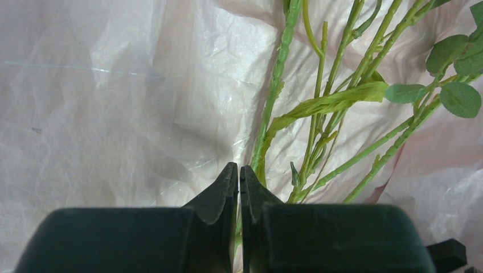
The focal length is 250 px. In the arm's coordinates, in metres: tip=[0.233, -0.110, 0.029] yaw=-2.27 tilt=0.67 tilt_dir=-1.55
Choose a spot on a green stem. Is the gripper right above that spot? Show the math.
Green stem: at (269, 103)
Where the gripper would land: (224, 155)
Gap right in the picture ≈ 0.030 m
Gap up in the picture ≈ 0.032 m
Picture right, in the arm's axes = (cos(yaw), sin(yaw)) = (cos(-2.27), sin(-2.27)) = (-0.644, -0.765)
Picture up, in the arm's axes = (-sin(yaw), cos(yaw)) = (0.765, -0.644)
Move = gap right × picture right + gap up × picture up = 0.030 × (-0.644, -0.765) + 0.032 × (0.765, -0.644) = (0.005, -0.044) m
New position = tip + move = (0.233, -0.110) + (0.005, -0.044) = (0.238, -0.154) m
Length of the move = √(0.005² + (-0.044)²) = 0.044 m
Lined up (within 0.02 m)? 0.044 ≥ 0.02, so no
